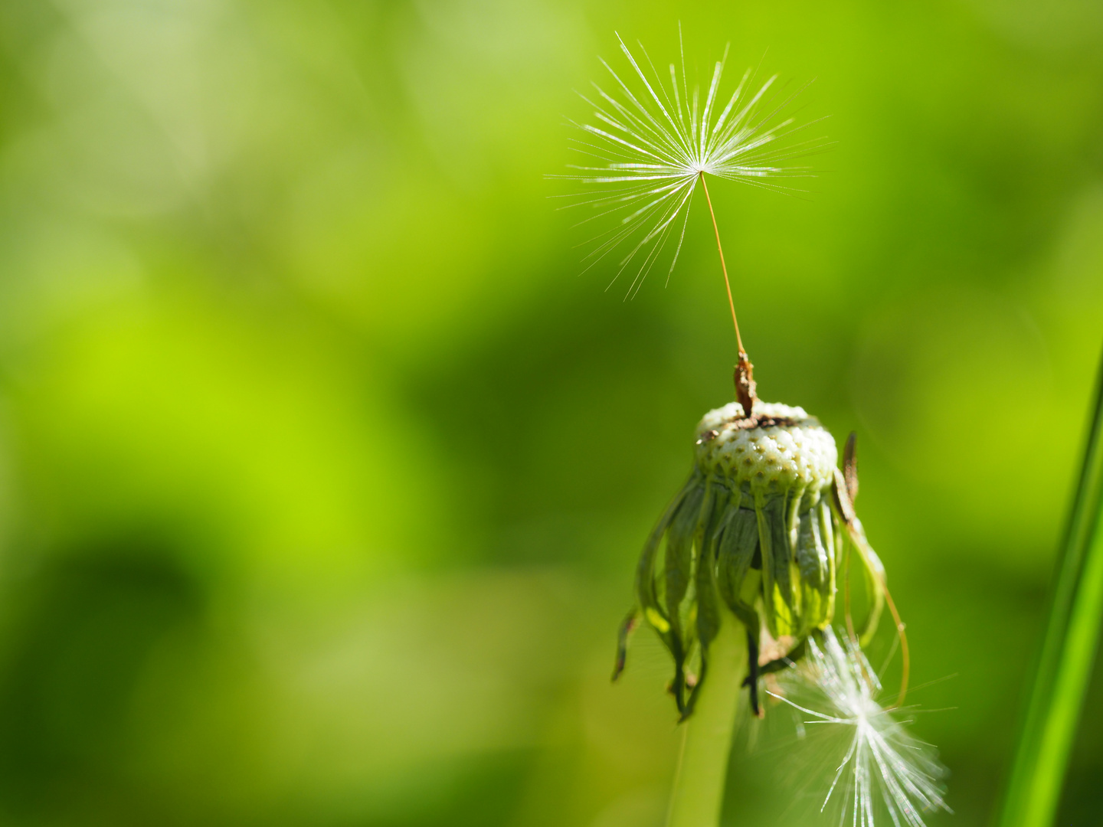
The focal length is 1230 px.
Along whichever side is longest, how long is the green bract at <744, 539>, in cm? Format: JSON Answer: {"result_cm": 1.4}
camera to the green bract at <744, 539> distance pls
(in cm) Format: JSON Answer: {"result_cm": 5.2}
